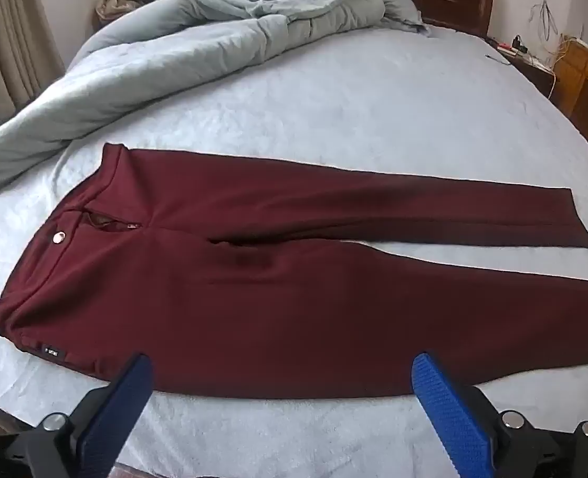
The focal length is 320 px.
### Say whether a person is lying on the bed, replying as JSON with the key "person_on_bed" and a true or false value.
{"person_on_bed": false}

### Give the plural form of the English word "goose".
Geese

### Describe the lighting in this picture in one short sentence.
The scene is lit by soft, fairly even light without harsh shadows.

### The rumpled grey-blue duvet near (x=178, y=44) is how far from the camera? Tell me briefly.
Approximately 28.2in.

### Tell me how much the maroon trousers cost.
The photo can't show what the trousers cost.

